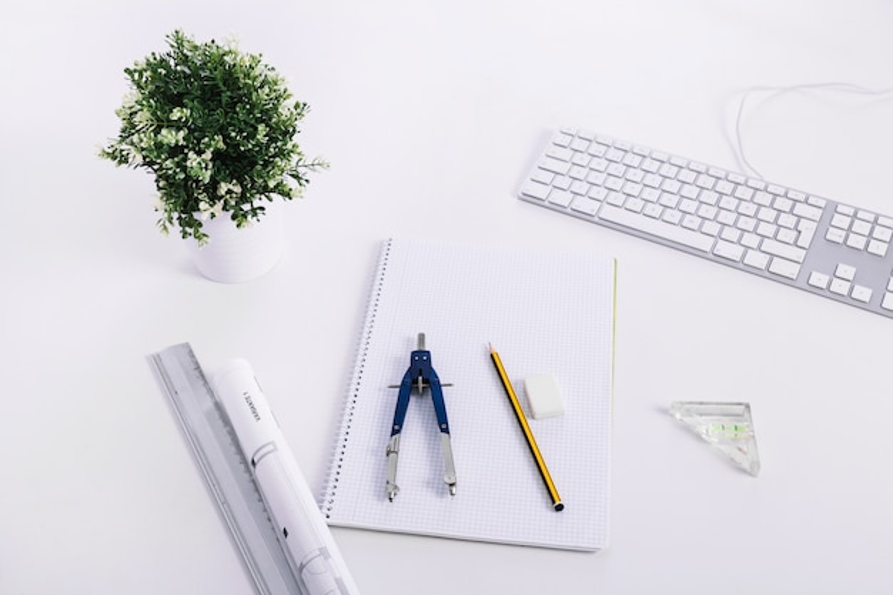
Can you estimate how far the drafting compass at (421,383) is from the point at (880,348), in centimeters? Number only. 42.4
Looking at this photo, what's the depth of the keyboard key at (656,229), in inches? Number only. 48.0
